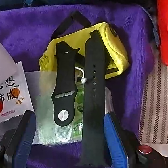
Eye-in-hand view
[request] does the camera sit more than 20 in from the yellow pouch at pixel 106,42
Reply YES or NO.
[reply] NO
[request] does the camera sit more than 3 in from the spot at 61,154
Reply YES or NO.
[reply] YES
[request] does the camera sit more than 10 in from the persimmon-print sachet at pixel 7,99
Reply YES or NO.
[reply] NO
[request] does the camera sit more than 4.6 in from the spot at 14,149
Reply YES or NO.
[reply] NO
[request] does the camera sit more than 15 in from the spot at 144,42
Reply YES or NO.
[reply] NO
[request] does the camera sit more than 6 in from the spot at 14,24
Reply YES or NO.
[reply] YES
